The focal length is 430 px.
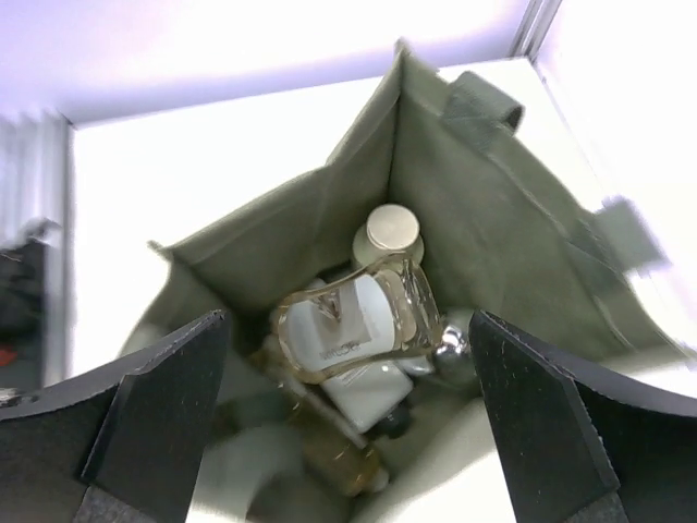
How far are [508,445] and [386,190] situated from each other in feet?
1.110

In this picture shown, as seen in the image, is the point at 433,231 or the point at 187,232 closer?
the point at 433,231

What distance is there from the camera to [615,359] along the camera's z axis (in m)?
0.237

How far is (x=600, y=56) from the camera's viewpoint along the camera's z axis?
563 millimetres

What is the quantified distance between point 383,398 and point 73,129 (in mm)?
609

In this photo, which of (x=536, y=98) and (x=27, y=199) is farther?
(x=536, y=98)

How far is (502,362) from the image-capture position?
0.118m

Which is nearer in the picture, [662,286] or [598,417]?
[598,417]

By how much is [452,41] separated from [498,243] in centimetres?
49.9

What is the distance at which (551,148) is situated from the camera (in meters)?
0.628

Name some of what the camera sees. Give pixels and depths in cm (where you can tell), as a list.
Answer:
- white-capped bottle (392,231): 40.6 cm
- silver-topped jar (452,347): 40.0 cm
- bag (479,218)
- amber bottle (354,316): 37.9 cm

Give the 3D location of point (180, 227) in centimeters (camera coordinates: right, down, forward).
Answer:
(-23.3, -5.3, 57.4)

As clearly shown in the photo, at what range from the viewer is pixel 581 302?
25.3cm

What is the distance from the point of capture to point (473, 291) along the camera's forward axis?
0.389 metres

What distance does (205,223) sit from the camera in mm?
576

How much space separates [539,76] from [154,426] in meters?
0.772

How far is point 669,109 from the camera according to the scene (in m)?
0.480

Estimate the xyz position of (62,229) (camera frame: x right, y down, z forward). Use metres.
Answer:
(-0.390, -0.049, 0.567)
